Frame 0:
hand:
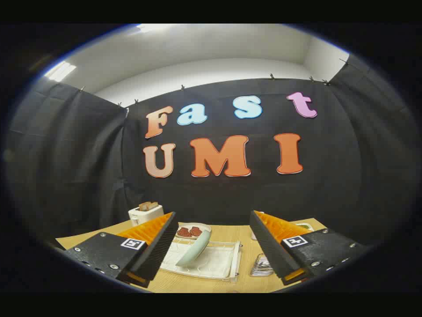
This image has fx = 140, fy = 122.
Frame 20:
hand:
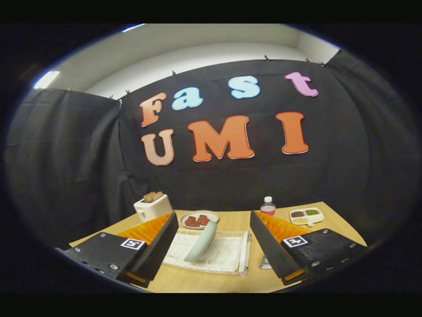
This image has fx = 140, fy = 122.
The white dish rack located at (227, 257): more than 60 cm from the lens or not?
No
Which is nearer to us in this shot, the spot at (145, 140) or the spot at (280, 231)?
The spot at (280, 231)
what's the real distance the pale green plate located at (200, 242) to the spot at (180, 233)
26.2 cm
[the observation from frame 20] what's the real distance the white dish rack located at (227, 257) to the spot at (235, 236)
13.6 cm
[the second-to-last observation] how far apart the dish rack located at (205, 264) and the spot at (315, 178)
80.8 cm
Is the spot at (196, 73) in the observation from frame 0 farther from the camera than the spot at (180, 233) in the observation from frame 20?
Yes
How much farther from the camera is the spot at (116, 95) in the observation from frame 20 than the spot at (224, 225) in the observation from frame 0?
39.4 cm
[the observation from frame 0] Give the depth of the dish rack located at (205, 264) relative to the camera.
36.7 cm
